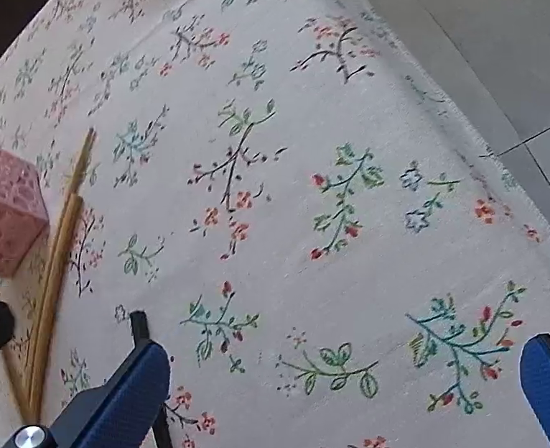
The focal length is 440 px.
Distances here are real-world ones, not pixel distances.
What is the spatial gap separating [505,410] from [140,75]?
296 mm

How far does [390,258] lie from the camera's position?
0.18 m

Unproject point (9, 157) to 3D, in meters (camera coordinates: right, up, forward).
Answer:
(-0.215, 0.051, 0.307)

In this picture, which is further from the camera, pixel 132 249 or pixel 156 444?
pixel 132 249

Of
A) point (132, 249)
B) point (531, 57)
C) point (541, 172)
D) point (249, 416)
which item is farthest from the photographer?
point (531, 57)

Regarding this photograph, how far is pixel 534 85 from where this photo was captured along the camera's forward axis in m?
0.42

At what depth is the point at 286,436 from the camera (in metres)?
0.18

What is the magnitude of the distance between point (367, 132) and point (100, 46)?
0.26m

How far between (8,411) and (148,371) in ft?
0.89

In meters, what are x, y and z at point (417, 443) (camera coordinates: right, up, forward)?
(0.053, -0.087, 0.153)

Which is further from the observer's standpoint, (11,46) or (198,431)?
(11,46)

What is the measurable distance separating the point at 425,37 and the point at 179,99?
0.38 metres

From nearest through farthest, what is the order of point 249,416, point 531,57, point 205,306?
point 249,416, point 205,306, point 531,57

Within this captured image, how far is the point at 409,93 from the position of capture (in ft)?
0.68

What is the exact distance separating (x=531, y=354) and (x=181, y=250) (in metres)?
0.18

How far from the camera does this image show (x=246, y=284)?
20.7 centimetres

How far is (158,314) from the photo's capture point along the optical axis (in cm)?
22.8

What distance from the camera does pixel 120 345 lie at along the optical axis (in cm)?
23.4

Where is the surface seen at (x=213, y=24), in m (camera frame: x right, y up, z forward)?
(-0.045, 0.132, 0.274)

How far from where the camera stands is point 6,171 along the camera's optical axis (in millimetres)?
291

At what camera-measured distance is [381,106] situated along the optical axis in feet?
0.66

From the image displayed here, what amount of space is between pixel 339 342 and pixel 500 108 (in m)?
0.38

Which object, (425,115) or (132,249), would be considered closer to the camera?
(425,115)
